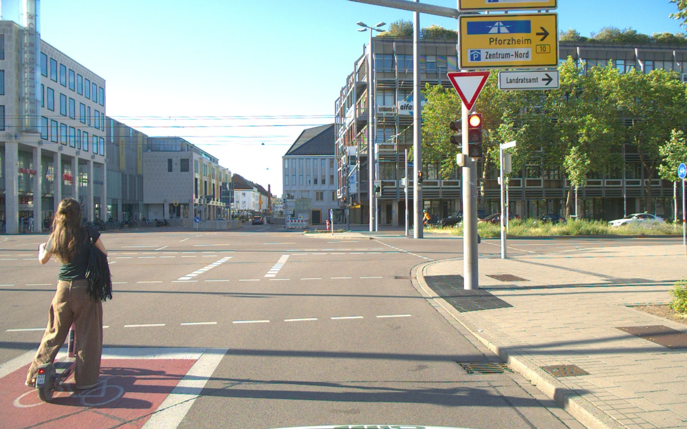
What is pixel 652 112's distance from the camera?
218 feet

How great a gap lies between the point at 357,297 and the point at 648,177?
6308 cm

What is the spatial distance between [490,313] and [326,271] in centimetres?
640

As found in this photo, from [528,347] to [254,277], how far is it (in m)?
8.00

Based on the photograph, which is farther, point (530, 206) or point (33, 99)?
point (530, 206)

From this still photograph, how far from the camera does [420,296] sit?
34.5ft

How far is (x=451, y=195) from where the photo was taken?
67058 mm

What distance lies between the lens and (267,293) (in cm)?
1070

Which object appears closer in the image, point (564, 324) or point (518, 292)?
point (564, 324)

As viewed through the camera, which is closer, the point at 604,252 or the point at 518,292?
the point at 518,292

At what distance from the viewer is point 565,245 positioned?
24.6m

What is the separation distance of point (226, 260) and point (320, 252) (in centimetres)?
419

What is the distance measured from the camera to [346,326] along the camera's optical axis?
7703 millimetres

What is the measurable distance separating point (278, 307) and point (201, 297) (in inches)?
71.3

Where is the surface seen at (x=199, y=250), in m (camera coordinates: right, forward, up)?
(-5.87, 22.73, -1.46)

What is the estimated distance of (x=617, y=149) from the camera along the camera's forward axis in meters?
70.2

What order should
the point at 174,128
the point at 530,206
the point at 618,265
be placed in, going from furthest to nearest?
1. the point at 530,206
2. the point at 174,128
3. the point at 618,265

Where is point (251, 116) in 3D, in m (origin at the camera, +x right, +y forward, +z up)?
(-5.74, 33.74, 5.26)

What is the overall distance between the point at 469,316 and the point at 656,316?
2.45 m

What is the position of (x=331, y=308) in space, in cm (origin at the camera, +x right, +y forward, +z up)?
(-28, 913, -147)

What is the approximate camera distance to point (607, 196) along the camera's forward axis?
242 feet

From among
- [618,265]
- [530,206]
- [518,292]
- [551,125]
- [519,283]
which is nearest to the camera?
[518,292]

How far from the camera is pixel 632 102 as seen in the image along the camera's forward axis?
56.2 m
